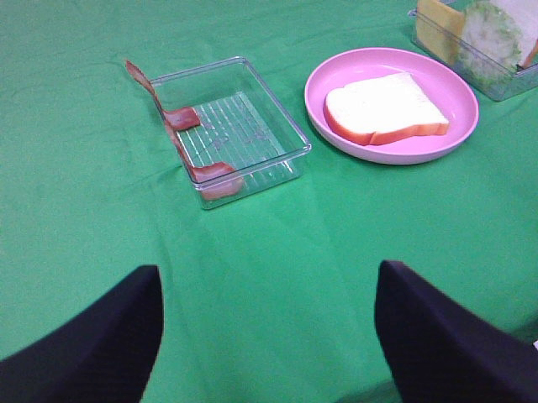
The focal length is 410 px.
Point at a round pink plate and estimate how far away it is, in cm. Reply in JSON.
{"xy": [363, 63], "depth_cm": 58.5}
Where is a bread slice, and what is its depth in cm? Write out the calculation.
Location: (385, 109)
Opposite edges: (326, 119), (430, 102)
Size in the image = √((430 − 326)² + (119 − 102)²) = 105 px
Physical size ≈ 13.1 cm
Depth = focal length × physical size / size in the image = 410 × 13.1 / 105 = 51.2 cm
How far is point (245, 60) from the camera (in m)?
0.541
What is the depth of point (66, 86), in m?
0.583
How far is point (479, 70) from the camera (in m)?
0.565
